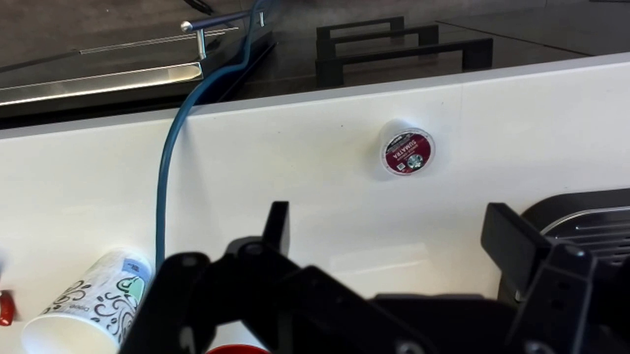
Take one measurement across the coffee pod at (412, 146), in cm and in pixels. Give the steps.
Real span ≈ 4.7 cm
Opposite edges: (381, 148), (434, 146)
Apparent span = √((434 − 381)² + (148 − 146)²) = 53 px
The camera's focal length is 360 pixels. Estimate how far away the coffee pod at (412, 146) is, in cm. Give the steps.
Distance from the camera = focal length × real span / apparent span = 360 × 4.7 / 53 = 31.9 cm
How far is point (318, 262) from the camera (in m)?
0.446
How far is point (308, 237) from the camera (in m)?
0.427
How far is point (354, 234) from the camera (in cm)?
42.5
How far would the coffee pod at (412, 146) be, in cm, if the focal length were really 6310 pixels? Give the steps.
Distance from the camera = focal length × real span / apparent span = 6310 × 4.7 / 53 = 559.6 cm
